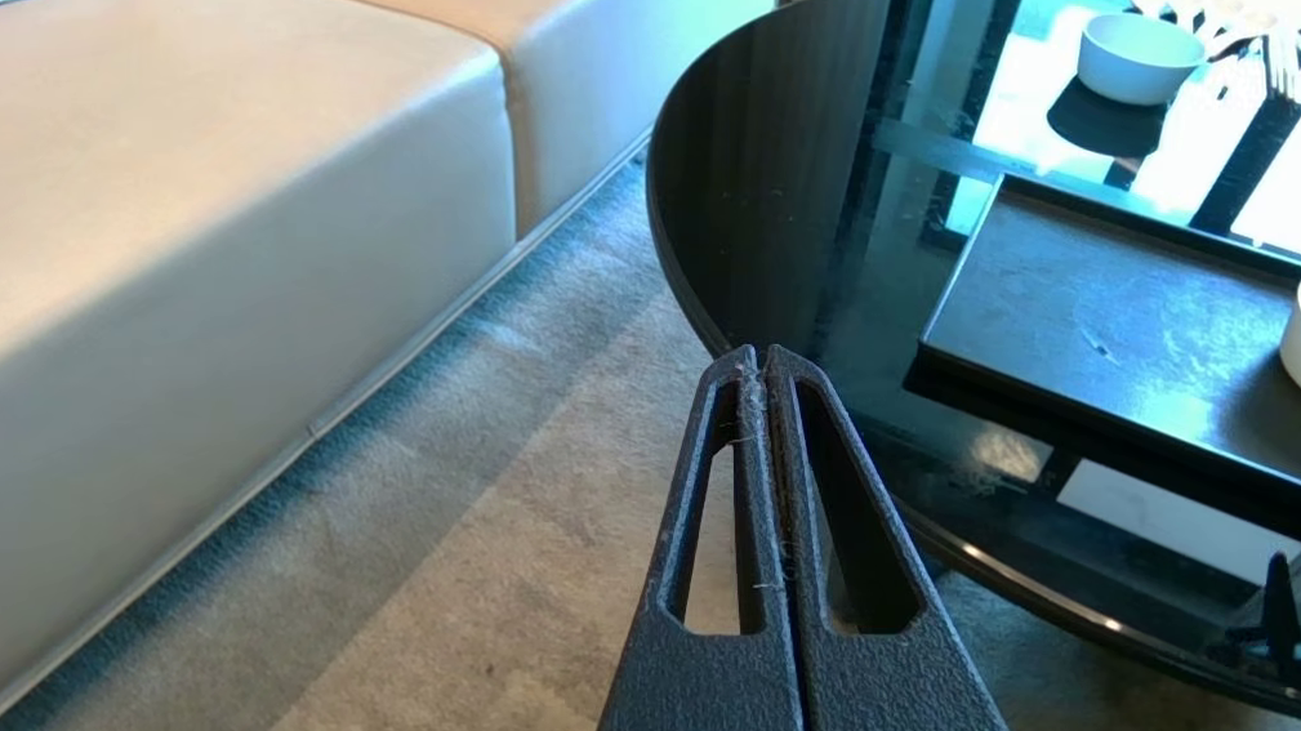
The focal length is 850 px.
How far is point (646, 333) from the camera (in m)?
1.236
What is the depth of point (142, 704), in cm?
82.4
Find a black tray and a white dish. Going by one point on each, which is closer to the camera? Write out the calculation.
Black tray: at (1109, 316), depth ≈ 59.1 cm
White dish: at (1137, 52), depth ≈ 87.9 cm
Compare the depths: 59.1 < 87.9
Answer: black tray
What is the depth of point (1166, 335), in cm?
58.2
